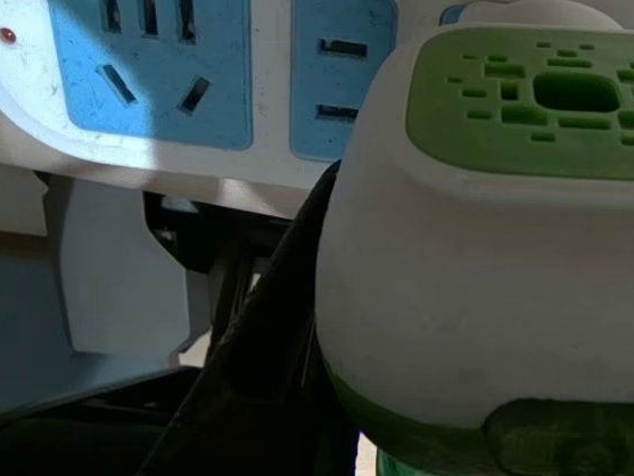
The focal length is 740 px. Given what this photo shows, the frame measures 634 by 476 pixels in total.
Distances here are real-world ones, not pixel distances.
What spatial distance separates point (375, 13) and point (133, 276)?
855 millimetres

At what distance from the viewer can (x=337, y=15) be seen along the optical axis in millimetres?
139

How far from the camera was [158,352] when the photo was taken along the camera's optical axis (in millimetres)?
1029

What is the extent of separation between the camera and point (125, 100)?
15.9cm

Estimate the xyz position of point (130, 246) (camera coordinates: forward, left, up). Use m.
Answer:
(0.927, 0.214, -0.009)

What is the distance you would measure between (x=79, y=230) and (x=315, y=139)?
0.822 metres

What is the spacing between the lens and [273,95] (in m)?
0.153

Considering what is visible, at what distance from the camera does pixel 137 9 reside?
150mm

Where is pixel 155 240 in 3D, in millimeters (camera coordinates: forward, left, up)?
(910, 182, -2)

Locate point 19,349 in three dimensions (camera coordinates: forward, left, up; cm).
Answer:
(115.2, 41.2, -15.7)

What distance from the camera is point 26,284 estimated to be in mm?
1234

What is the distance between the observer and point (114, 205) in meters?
0.889

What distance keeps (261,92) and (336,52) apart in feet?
0.062

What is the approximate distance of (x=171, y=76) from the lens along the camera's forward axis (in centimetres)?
15.9

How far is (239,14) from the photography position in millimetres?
146
